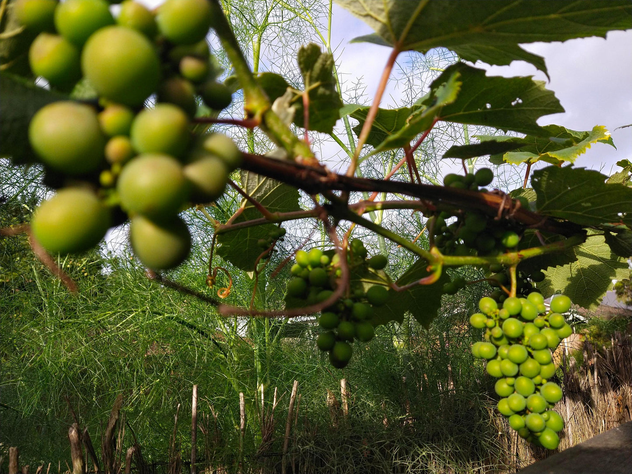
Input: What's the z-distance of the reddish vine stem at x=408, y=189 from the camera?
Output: 13.8in
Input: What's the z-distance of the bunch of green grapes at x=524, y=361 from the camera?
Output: 18.9in
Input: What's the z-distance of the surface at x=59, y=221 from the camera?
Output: 10.3in
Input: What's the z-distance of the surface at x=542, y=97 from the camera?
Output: 20.2in
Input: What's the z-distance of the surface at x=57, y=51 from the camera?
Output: 10.9in
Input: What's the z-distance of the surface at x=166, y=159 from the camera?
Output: 10.2in
